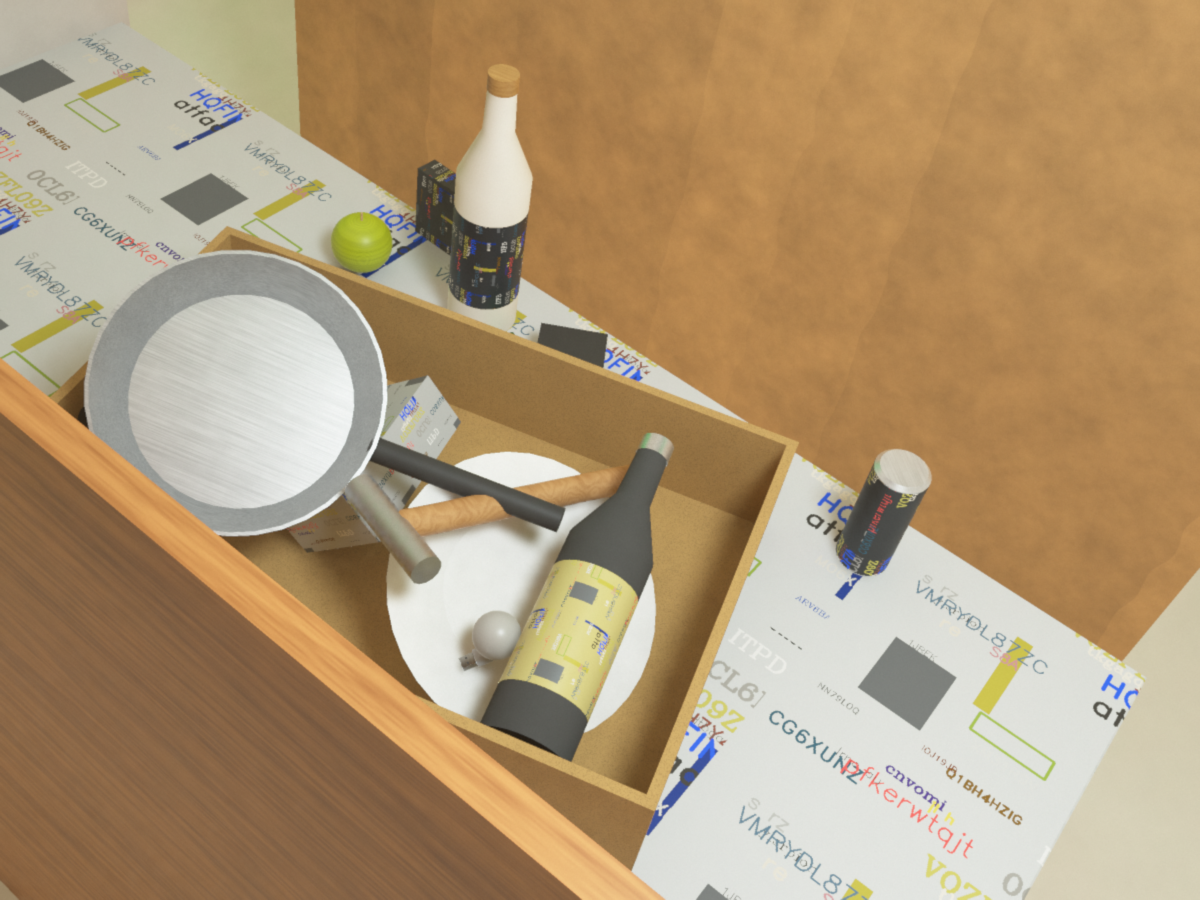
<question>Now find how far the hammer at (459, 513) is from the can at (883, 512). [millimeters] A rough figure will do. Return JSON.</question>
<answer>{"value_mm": 392}</answer>
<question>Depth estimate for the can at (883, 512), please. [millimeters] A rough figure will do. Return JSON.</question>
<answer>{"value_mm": 1141}</answer>
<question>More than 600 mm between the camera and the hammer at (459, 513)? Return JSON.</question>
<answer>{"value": true}</answer>
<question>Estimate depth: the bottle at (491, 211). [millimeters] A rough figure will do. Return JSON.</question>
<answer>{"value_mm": 1236}</answer>
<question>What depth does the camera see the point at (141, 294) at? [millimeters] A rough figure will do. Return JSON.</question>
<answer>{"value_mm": 1032}</answer>
